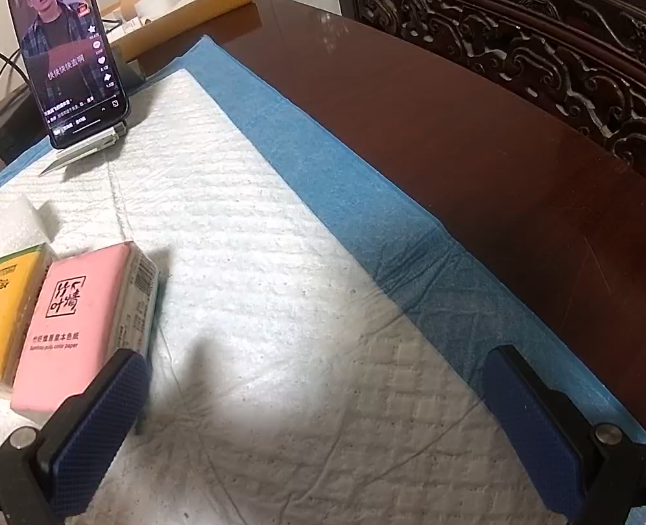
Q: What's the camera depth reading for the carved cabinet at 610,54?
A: Estimated at 11.5 inches.
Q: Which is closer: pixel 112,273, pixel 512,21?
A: Looks like pixel 112,273.
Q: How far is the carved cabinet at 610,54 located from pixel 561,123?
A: Roughly 9.9 inches.
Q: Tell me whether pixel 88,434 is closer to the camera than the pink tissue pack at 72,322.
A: yep
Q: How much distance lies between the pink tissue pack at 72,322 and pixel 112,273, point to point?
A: ~1.0 inches
